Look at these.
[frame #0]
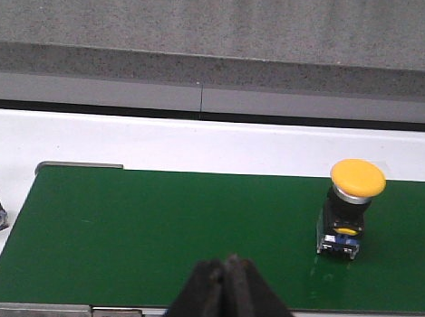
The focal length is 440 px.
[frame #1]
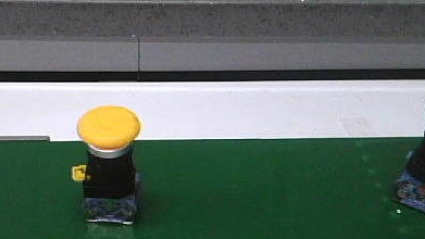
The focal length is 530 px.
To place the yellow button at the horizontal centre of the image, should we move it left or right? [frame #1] Right
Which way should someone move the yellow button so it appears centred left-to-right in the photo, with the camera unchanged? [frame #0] Left
